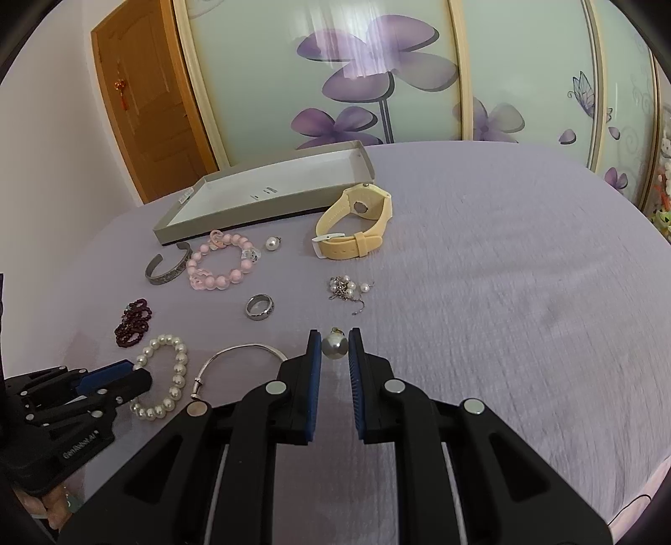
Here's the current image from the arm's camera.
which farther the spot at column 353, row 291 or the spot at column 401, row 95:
spot at column 401, row 95
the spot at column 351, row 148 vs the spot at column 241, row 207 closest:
spot at column 241, row 207
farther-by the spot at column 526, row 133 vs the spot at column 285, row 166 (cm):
27.6
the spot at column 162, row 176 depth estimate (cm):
131.6
